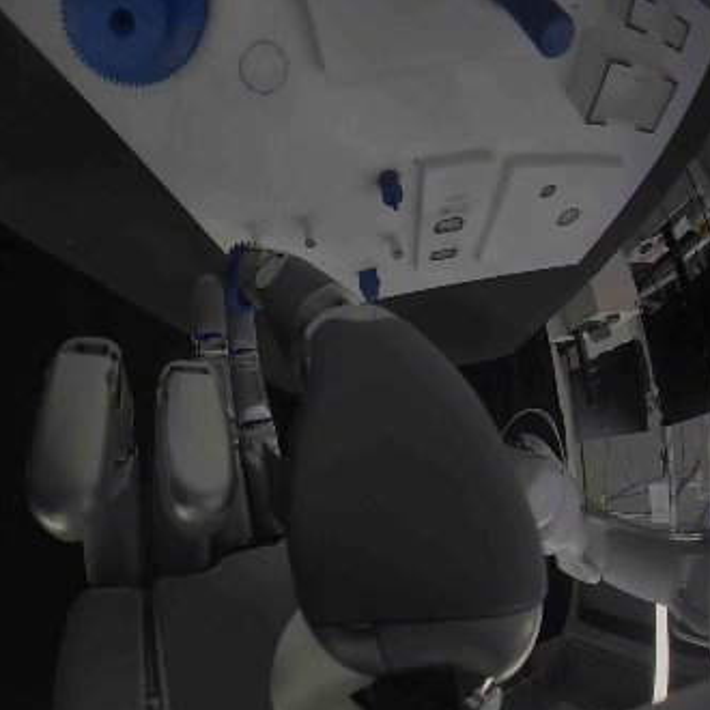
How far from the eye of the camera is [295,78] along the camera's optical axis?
11.6 centimetres

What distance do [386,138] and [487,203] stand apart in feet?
0.354

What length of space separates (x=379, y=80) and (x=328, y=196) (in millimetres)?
82

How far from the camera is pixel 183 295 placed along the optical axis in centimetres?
26.8

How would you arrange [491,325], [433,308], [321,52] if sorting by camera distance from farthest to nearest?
[491,325] → [433,308] → [321,52]

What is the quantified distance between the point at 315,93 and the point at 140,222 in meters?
0.149

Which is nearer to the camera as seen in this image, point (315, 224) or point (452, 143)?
point (452, 143)

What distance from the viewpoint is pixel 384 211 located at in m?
0.218

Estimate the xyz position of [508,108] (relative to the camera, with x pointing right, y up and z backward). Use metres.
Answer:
(0.099, 0.119, -0.144)

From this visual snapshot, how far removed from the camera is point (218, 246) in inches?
8.57

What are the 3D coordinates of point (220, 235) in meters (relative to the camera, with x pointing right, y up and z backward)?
(-0.103, 0.078, -0.204)

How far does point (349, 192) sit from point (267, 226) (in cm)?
6.6

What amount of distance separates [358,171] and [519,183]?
0.415 ft

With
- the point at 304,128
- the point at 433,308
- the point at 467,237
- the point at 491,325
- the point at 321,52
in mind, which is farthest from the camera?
the point at 491,325

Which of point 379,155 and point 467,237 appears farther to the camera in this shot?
point 467,237

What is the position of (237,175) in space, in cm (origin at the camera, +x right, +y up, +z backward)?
(-7.1, 9.3, -16.1)

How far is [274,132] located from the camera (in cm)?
14.1

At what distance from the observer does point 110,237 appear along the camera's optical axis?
0.554ft

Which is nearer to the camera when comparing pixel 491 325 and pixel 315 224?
pixel 315 224

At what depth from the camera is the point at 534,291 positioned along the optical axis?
38.5 centimetres

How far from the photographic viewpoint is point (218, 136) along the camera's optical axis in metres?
0.134

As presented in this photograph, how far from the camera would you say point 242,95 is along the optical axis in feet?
0.385

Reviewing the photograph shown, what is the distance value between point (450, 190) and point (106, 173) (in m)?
0.237
